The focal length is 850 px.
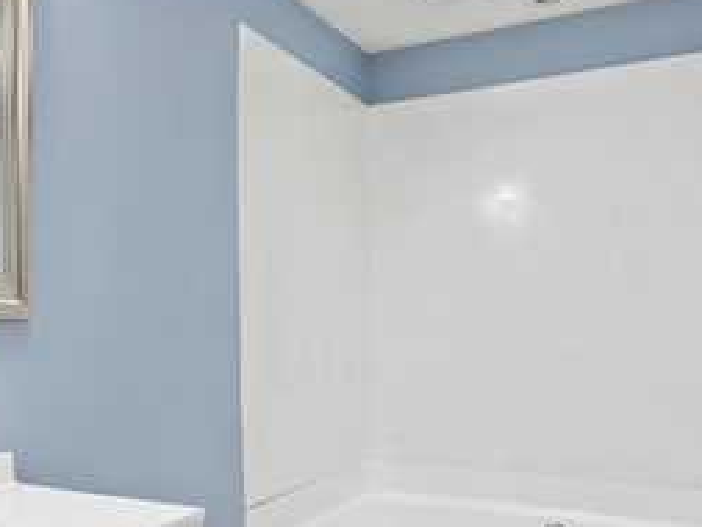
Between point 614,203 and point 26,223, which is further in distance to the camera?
point 614,203

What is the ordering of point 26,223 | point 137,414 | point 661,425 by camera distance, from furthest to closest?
point 661,425
point 137,414
point 26,223

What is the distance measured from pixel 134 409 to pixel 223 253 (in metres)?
0.66

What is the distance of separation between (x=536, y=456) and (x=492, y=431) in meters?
0.19

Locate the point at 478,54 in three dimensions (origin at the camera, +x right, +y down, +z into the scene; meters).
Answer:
(0.48, -0.86, 3.84)

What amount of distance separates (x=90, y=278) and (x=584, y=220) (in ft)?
7.25

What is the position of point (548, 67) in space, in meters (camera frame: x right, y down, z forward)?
(0.73, -0.76, 3.73)

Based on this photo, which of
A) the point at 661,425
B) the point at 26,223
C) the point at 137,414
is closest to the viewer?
the point at 26,223

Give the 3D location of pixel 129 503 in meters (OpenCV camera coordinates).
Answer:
(-0.43, 0.47, 1.58)

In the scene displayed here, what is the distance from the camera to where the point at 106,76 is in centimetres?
213

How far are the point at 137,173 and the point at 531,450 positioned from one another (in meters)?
2.13

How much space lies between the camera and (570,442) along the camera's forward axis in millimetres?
3580

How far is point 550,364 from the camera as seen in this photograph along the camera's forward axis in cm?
364

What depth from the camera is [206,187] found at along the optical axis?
2.57 metres

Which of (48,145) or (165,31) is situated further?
(165,31)

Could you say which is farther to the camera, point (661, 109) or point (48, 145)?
point (661, 109)

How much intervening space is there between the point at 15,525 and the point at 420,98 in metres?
2.90

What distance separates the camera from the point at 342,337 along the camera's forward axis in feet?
11.7

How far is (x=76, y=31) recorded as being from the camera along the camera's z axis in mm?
2024

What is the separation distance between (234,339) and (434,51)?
1.81 meters

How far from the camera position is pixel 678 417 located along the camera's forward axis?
347 centimetres

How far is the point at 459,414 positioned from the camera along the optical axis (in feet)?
12.3

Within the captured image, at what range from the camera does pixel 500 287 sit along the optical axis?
3.73 meters
